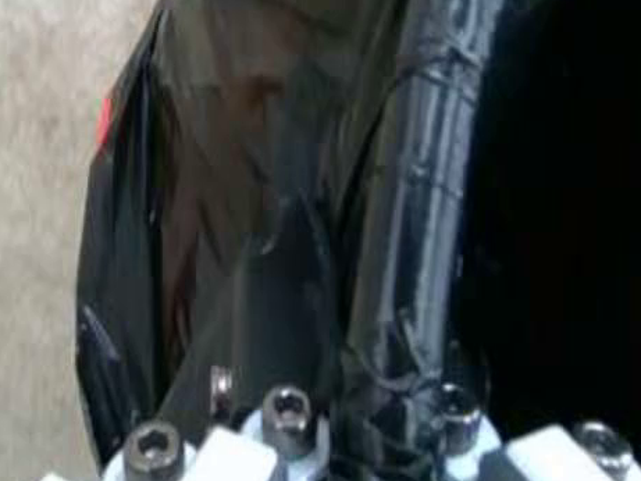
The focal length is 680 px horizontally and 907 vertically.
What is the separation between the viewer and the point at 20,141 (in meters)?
0.51

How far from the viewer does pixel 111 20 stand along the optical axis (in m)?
0.60

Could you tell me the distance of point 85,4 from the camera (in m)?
0.59

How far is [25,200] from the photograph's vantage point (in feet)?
1.62
